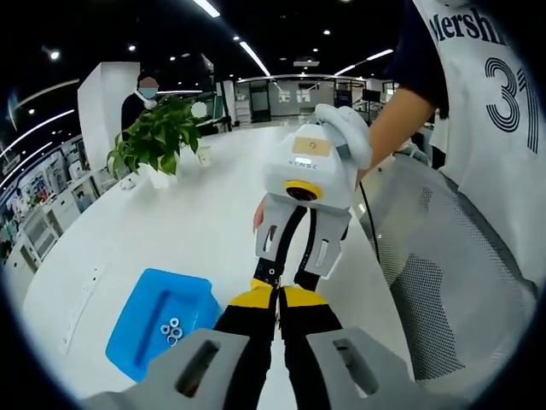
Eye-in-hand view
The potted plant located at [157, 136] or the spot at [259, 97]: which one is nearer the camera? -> potted plant located at [157, 136]
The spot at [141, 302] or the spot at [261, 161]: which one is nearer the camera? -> spot at [141, 302]
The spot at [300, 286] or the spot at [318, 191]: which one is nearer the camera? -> spot at [318, 191]
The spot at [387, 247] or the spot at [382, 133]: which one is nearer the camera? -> spot at [382, 133]
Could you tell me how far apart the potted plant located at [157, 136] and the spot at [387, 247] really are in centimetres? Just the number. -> 64.9
